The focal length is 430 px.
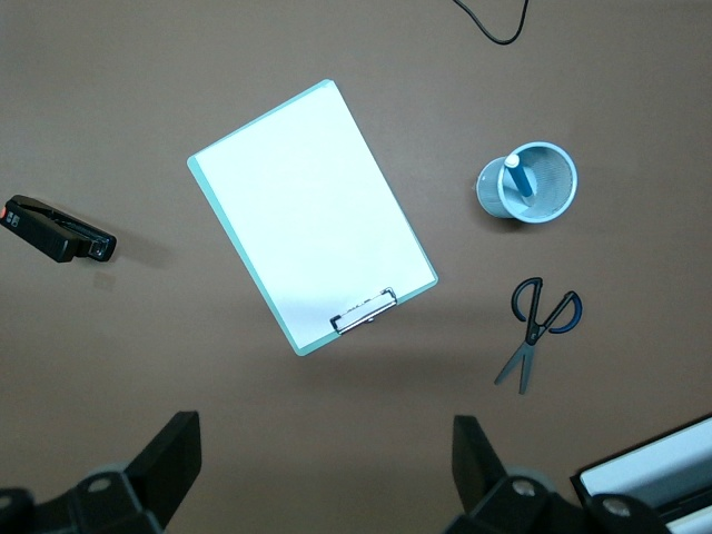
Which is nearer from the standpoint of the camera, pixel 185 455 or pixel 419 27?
pixel 185 455

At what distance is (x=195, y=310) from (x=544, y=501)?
0.562 meters

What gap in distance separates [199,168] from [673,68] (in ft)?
2.090

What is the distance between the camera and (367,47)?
558mm

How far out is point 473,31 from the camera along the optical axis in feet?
1.822

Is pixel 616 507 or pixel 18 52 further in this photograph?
pixel 18 52

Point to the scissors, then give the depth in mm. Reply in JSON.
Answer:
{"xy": [537, 328], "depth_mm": 588}

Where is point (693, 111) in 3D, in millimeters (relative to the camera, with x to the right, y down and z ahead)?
(441, -207, 562)

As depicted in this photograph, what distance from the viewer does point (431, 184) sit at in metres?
0.574

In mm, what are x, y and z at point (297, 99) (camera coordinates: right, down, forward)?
(-80, -223, 564)

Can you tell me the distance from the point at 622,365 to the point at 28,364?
834 millimetres

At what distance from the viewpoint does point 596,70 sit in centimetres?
55.8

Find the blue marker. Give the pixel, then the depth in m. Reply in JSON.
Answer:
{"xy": [514, 177], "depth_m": 0.488}

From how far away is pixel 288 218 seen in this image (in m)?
0.579

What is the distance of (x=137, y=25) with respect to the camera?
55.8 centimetres

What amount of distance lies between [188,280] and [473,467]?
540 mm

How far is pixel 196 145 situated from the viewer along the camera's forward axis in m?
0.572

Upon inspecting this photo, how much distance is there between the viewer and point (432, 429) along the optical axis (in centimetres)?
60.6
